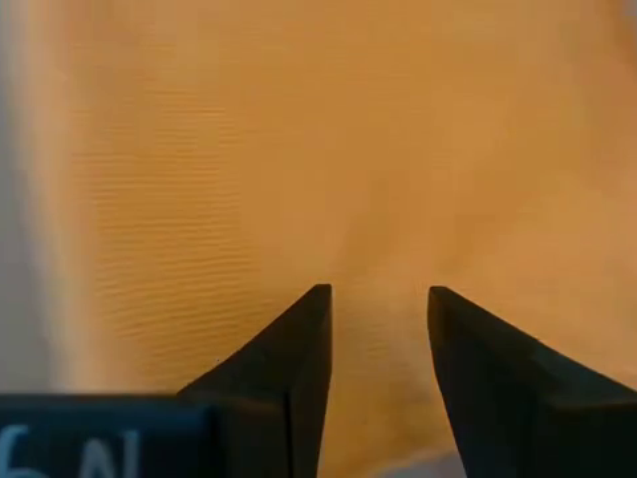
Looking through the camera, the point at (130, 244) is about 12.1 cm away.
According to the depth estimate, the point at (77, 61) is 13.3 cm from the camera.
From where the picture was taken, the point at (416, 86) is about 14.3 cm away.
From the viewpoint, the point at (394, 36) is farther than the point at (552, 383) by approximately 8.6 cm.
